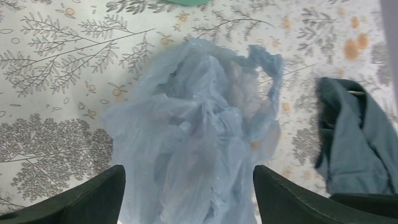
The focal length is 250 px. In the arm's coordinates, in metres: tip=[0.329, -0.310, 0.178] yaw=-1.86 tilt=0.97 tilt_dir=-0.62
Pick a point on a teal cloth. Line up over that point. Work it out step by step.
Teal cloth: pixel (362, 145)
Spot straight below the gripper: (159, 160)
Offset right in the picture ~ 0.366 m
Offset up in the picture ~ 0.012 m
Picture right, in the arm's axes = (cos(yaw), sin(yaw)) = (cos(-1.86), sin(-1.86)) = (-0.285, -0.958)
Picture up, in the arm's axes = (-sin(yaw), cos(yaw)) = (0.958, -0.285)
Move = offset right * picture right + offset up * picture up = 0.366 * (-0.285, -0.958) + 0.012 * (0.958, -0.285) = (-0.093, -0.354) m
New position = tip + move = (0.329, -0.310) + (-0.093, -0.354) = (0.236, -0.664) m
Length of the move = sqrt((-0.093)**2 + (-0.354)**2) = 0.366 m
Already lined up (within 0.02 m)? 0.366 >= 0.02, so no
